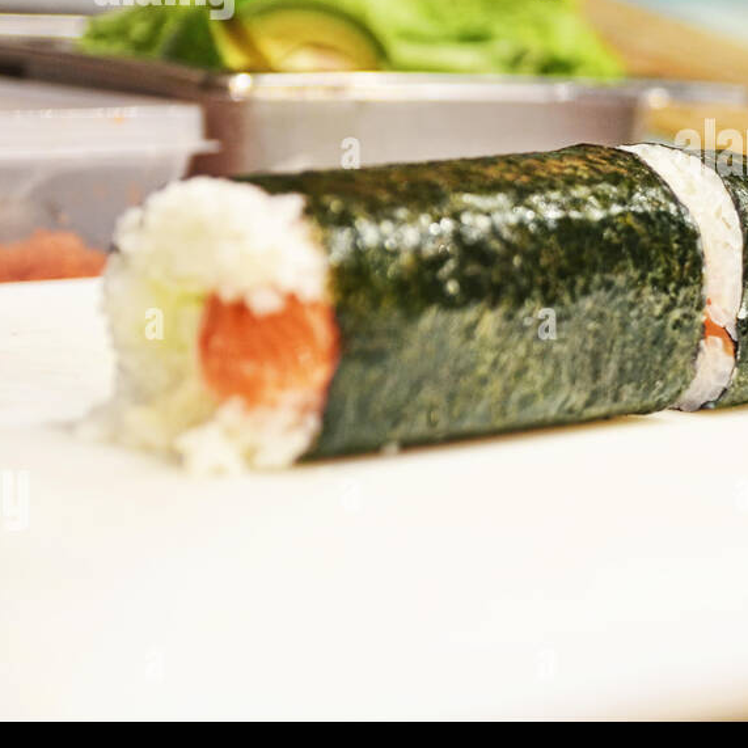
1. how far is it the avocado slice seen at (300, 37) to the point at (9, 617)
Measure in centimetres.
I get 34.7 centimetres.
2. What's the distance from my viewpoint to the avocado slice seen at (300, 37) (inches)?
Close to 34.3 inches.
